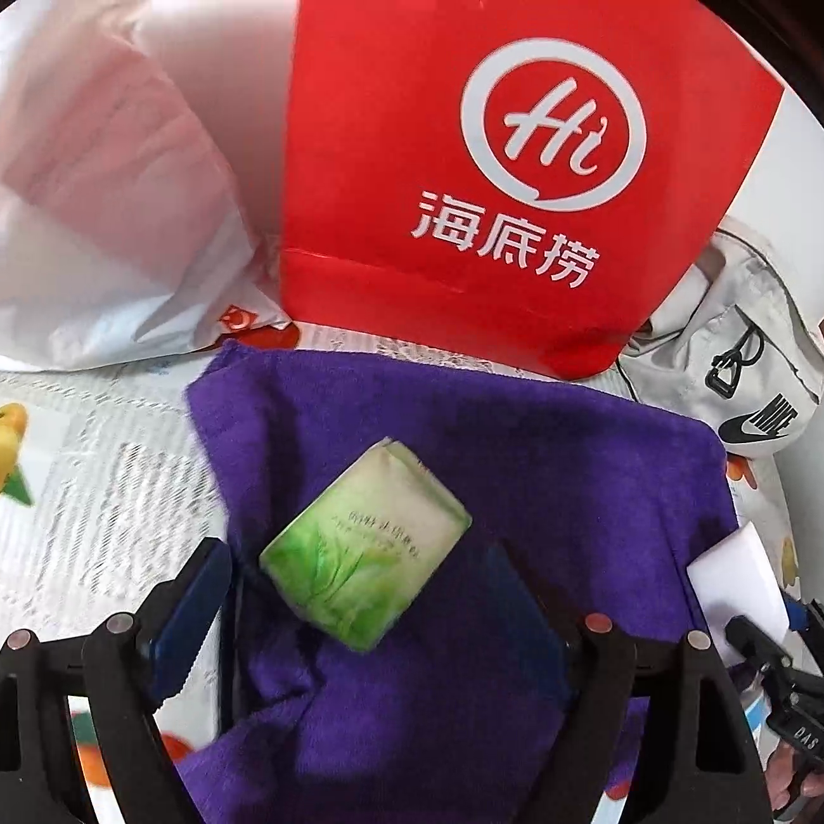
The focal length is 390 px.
Query: the green tissue pack, width
A rough figure will do.
Result: 54 mm.
Query: What's the distance between the green tissue pack @ (366, 549) and the white plastic bag @ (68, 210)? A rough figure will do.
Result: 168 mm.
Query: Estimate the distance that separates the purple towel @ (492, 457) and the red paper bag @ (492, 178). A rough figure will do.
Result: 141 mm.
